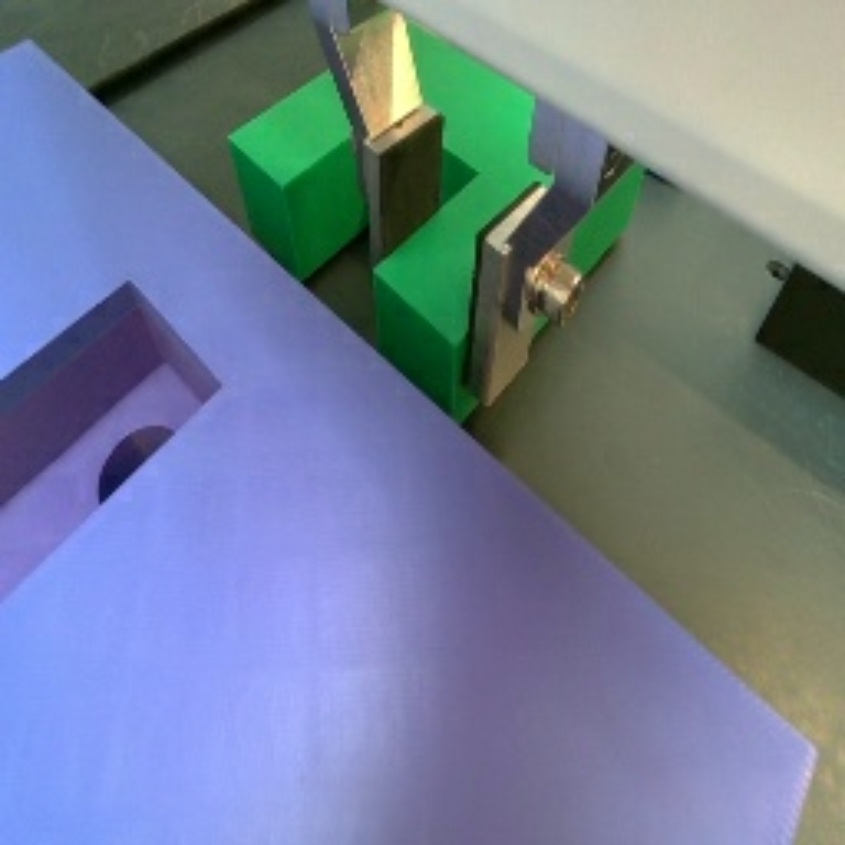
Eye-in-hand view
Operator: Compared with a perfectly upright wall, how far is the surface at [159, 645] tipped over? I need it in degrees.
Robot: 90 deg
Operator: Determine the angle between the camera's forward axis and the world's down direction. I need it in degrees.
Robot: 36 deg
